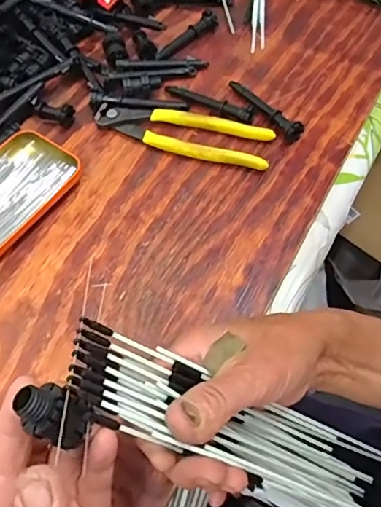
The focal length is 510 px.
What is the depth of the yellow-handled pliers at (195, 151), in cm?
47.4
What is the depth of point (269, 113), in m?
0.487
